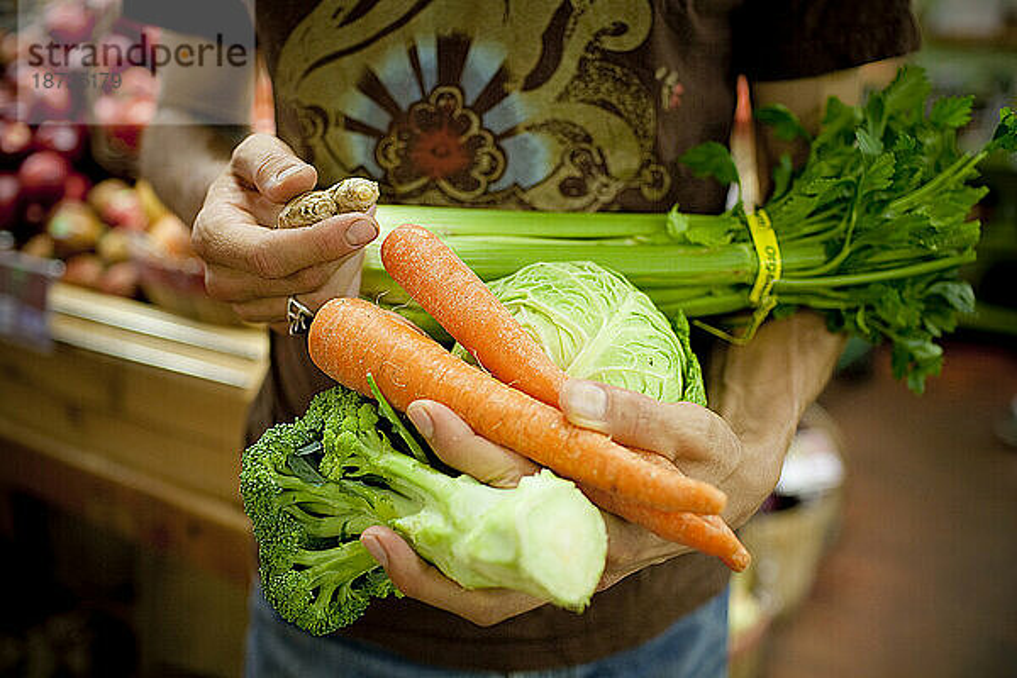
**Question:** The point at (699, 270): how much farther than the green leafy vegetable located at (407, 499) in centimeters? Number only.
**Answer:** 14.1

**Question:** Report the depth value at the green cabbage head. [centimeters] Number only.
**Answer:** 66.6

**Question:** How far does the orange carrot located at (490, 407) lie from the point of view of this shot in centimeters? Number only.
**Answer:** 60.7

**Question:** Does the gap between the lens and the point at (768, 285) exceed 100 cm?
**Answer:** No

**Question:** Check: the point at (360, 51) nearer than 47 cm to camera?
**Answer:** No

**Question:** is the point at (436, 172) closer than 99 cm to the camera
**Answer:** Yes

